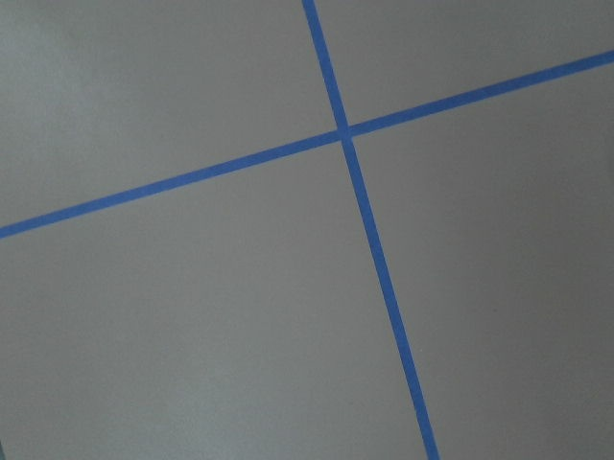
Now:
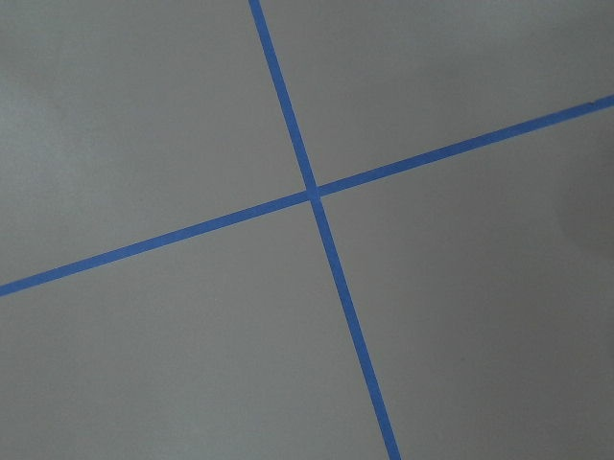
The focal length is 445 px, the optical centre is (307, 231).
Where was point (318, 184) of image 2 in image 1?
[349, 123]
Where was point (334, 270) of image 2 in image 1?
[364, 215]
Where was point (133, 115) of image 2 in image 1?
[153, 44]
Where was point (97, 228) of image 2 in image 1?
[116, 165]
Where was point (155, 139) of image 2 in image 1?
[177, 70]
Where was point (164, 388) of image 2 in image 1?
[187, 330]
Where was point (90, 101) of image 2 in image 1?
[106, 27]
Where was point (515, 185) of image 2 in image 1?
[563, 128]
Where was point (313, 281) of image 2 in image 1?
[341, 226]
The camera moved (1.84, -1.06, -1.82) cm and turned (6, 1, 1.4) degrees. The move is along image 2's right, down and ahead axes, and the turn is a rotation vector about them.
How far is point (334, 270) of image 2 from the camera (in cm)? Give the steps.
Same point in image 1: (364, 215)
Lens distortion: small
With the camera's turn undone = (364, 215) rotated by (-6, -1, -1.4) degrees = (356, 260)
Parallax in x = 356 - 334 = 22 px
Pixels from centre = 356 - 307 = 49 px
Depth = (focal length * move right - pixels from centre * move ahead) / parallax = (445 * 1.84 - 49 * (-1.82)) / 22 = (818.8 - (-89.18)) / 22 = 907.98 / 22 = 41.3 cm
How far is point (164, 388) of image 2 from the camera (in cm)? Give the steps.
Same point in image 1: (187, 330)
Lens distortion: small
With the camera's turn undone = (187, 330) rotated by (-6, -1, -1.4) degrees = (178, 384)
Parallax in x = 178 - 164 = 14 px
Pixels from centre = 178 - 307 = -129 px
Depth = (focal length * move right - pixels from centre * move ahead) / parallax = (445 * 1.84 - (-129) * (-1.82)) / 14 = (818.8 - 234.78) / 14 = 584.02 / 14 = 41.7 cm
